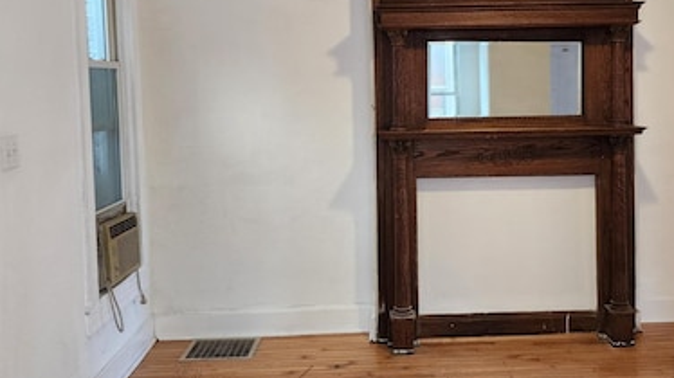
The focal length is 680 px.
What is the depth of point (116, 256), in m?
3.389
